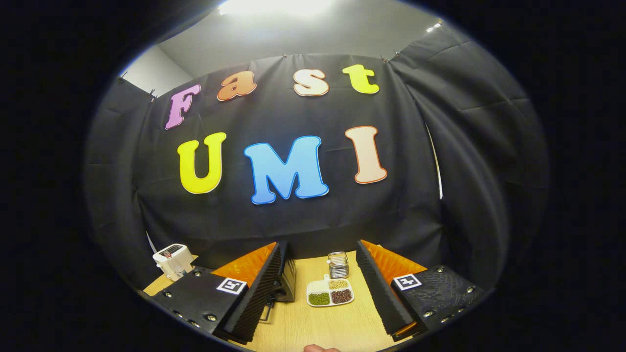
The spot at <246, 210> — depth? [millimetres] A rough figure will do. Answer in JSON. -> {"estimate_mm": 635}
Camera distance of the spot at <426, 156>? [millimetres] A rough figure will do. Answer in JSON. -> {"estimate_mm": 658}
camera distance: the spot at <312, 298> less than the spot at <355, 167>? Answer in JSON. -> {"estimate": true}
